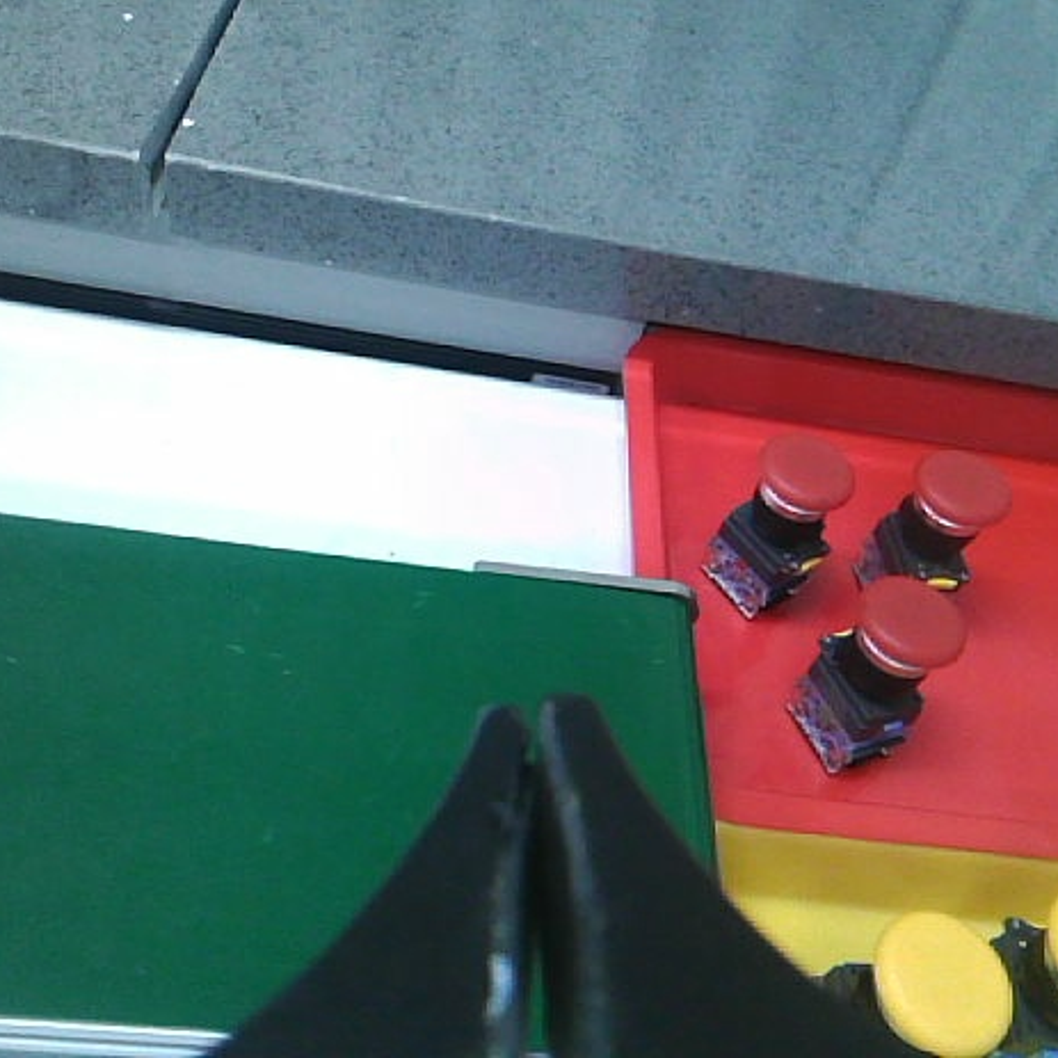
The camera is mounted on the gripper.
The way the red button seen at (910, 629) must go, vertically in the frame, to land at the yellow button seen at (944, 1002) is down.
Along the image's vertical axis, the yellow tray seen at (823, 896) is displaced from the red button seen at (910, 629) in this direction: down.
